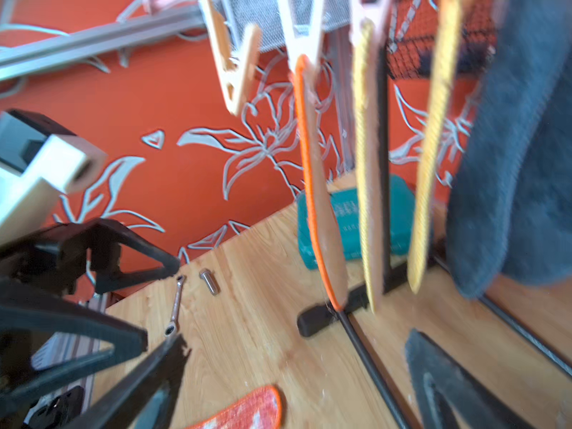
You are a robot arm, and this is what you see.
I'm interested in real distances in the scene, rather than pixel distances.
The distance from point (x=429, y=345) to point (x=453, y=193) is 8 inches.
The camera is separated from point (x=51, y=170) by 6 inches.
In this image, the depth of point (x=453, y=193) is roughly 9 inches.
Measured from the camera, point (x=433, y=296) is 14 inches away.
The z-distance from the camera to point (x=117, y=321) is 6 inches.
